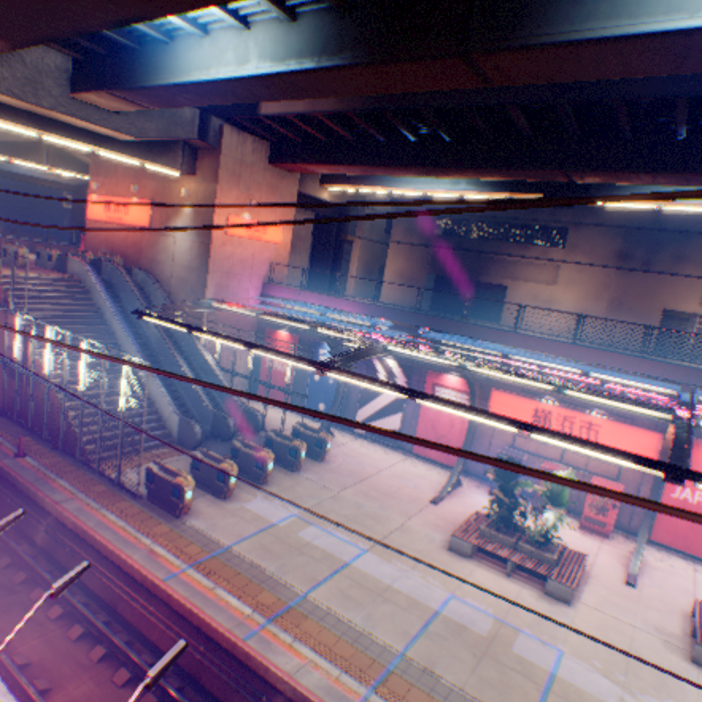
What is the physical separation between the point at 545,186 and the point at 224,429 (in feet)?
65.7

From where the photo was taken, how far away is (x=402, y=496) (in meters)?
21.0

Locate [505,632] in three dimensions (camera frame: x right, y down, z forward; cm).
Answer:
(412, 754, 1369)

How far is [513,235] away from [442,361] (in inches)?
1350

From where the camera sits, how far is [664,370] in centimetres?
1991

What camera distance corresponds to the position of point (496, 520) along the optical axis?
17559mm

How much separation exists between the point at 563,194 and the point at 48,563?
1050 inches

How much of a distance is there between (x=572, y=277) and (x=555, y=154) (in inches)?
861

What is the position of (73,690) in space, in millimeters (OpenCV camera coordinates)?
(-6237, 7615, 11107)

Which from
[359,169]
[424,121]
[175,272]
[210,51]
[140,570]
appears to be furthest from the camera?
[175,272]

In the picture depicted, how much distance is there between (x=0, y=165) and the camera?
48.8 m

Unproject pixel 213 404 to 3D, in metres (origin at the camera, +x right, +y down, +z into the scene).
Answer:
(-7.19, 2.77, 26.17)

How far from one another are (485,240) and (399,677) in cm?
3841

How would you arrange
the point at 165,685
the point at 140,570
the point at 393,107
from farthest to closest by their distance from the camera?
the point at 393,107, the point at 140,570, the point at 165,685

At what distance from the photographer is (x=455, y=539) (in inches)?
681

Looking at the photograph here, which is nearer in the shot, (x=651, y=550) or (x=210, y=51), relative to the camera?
(x=210, y=51)

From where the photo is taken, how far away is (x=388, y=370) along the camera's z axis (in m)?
26.2

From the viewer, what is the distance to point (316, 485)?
20.7m

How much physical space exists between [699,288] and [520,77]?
31547 millimetres

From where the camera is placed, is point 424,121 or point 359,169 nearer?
point 424,121

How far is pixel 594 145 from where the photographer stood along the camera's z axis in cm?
2013

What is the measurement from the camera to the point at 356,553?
16239mm

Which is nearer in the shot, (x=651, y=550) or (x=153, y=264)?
(x=651, y=550)
